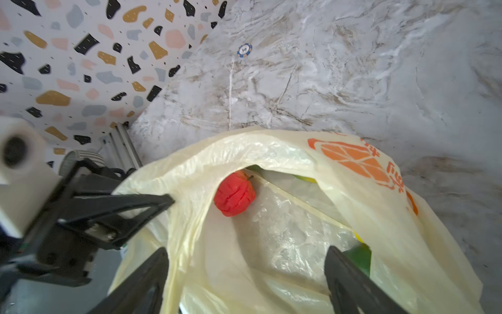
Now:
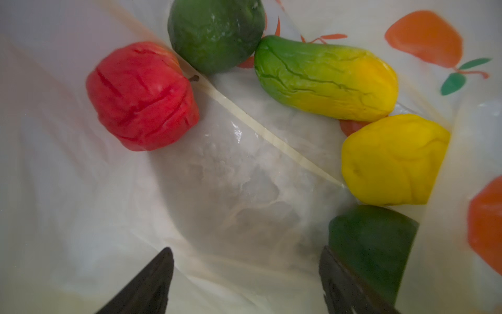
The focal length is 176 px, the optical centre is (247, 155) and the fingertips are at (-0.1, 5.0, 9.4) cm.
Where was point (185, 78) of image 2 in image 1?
[246, 180]
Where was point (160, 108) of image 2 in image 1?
[236, 195]
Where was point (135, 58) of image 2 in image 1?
[227, 177]
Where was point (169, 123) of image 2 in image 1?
[241, 201]
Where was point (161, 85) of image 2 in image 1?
[236, 186]
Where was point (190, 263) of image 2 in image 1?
[254, 283]
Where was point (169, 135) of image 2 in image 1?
[242, 207]
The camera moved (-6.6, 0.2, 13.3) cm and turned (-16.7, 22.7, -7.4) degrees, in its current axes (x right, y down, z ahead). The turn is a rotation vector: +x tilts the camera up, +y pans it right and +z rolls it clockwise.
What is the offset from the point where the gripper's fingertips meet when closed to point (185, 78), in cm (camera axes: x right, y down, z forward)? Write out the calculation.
In image 1: (246, 180)
Lens distortion: small, but non-square pixels can throw off triangulation
Depth ≈ 13.2 cm
Right of the camera ≈ -4.7 cm
Down from the camera ≈ -5.4 cm
From the fingertips = (right, down, depth) - fingertips = (-4.7, -5.4, 13.2) - (-0.1, 5.0, 9.4) = (-4.6, -10.4, 3.8) cm
Is that point where the fingertips would close? no
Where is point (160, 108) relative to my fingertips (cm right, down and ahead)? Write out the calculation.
In image 1: (236, 195)
Lens distortion: small, but non-square pixels can throw off triangulation
Depth ≈ 12.3 cm
Right of the camera ≈ -6.1 cm
Down from the camera ≈ -3.1 cm
From the fingertips = (right, down, depth) - fingertips = (-6.1, -3.1, 12.3) - (-0.1, 5.0, 9.4) = (-6.0, -8.1, 2.9) cm
Is that point where the fingertips would close? no
